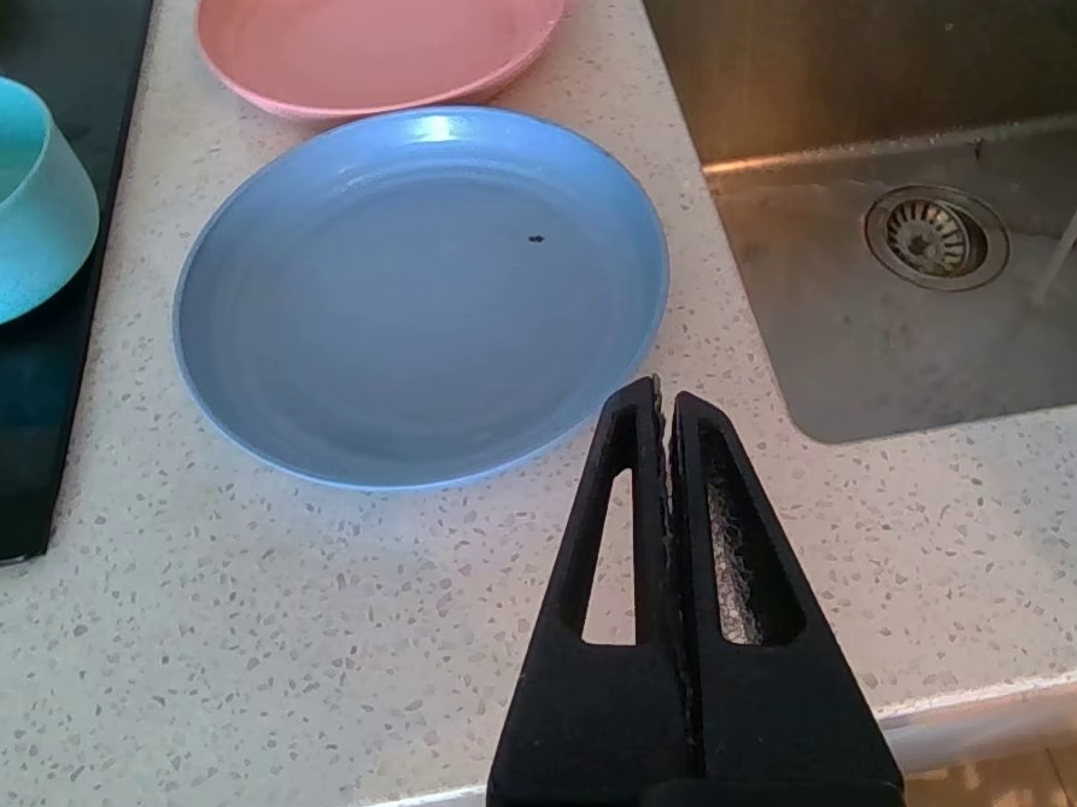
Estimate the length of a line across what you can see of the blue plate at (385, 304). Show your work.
Real span ≈ 19.9 cm
Edges: (175, 340), (667, 258)
Apparent span = √((667 - 175)² + (340 - 258)²) = 499 px
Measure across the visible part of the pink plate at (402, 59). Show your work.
Real span ≈ 16.5 cm
Edges: (208, 59), (533, 59)
Apparent span = 533 - 208 = 325 px
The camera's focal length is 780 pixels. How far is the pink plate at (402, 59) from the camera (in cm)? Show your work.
Depth = focal length · real span / apparent span = 780 · 16.5 / 325 = 39.6 cm
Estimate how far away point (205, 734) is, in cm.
26.1
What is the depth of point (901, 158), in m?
0.702
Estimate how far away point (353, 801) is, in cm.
25.0
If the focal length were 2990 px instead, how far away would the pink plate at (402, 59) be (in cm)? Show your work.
Depth = focal length · real span / apparent span = 2990 · 16.5 / 325 = 151.8 cm
